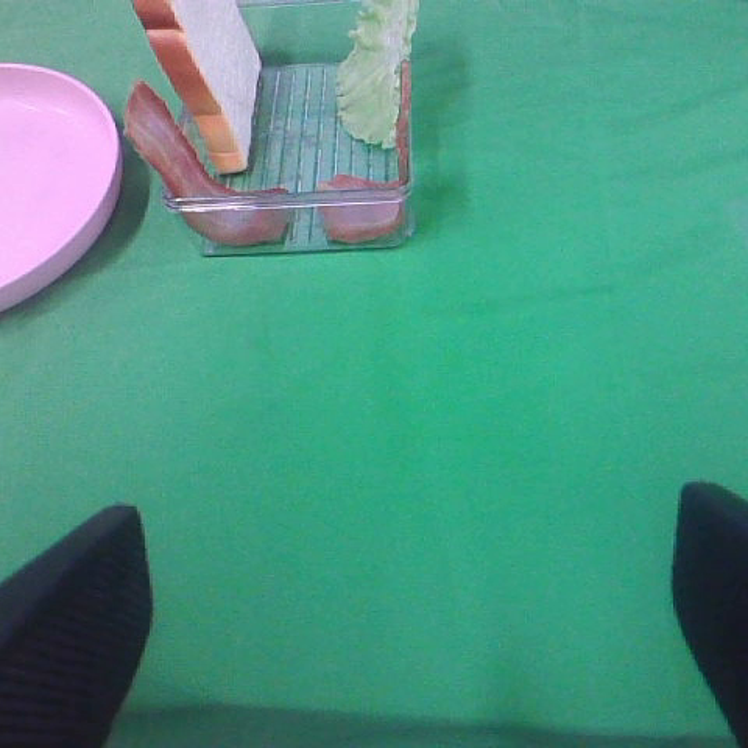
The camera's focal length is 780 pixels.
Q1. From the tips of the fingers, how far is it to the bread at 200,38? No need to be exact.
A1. 37 cm.

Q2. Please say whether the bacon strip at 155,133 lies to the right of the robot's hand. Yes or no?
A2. No.

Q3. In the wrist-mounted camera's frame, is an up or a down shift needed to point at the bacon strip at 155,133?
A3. Up.

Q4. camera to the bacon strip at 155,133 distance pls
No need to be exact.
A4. 39 cm.

